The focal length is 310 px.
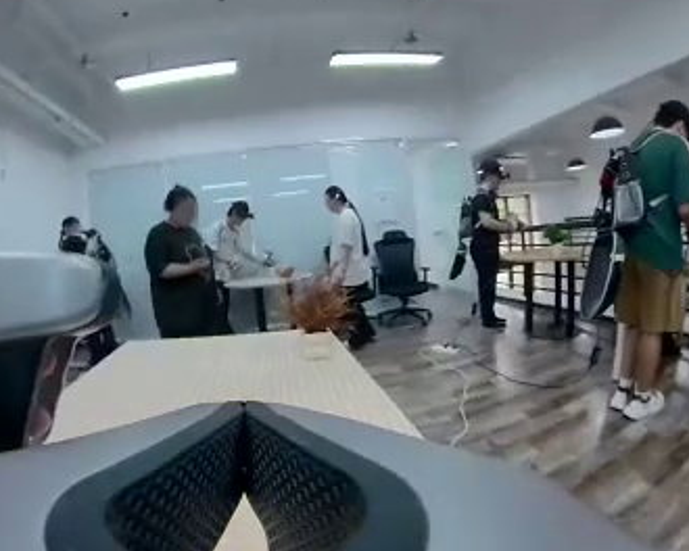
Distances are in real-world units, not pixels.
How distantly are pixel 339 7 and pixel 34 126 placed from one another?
141.45 inches

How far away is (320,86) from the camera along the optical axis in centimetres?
370.7

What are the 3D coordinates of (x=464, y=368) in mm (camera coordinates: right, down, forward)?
(914, 692, 2423)

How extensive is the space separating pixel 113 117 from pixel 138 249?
179.2cm

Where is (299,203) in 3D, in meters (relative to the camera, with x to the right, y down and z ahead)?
(-0.524, -0.875, 3.768)

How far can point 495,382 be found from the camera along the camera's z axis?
214.0cm

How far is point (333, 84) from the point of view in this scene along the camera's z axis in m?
3.752

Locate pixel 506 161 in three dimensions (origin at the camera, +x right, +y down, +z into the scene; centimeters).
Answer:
(326.4, -211.5, 601.3)

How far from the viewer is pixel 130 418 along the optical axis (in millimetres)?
535

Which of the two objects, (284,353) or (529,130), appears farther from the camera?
(529,130)

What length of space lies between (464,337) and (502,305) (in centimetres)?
128.3

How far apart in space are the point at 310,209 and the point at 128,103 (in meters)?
2.761

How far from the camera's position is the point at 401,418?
60.8 centimetres

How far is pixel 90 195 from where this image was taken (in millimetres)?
2974

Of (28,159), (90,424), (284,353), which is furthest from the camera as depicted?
(28,159)

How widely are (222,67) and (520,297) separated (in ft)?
14.277

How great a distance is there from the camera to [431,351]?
283.3cm

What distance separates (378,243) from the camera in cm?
385.0

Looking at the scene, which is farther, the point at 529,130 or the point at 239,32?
the point at 529,130

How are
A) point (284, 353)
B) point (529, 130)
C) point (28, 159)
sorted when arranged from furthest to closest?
1. point (529, 130)
2. point (28, 159)
3. point (284, 353)

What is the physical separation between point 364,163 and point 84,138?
354.0 centimetres

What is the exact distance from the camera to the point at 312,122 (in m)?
3.731

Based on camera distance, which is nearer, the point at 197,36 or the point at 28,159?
the point at 28,159
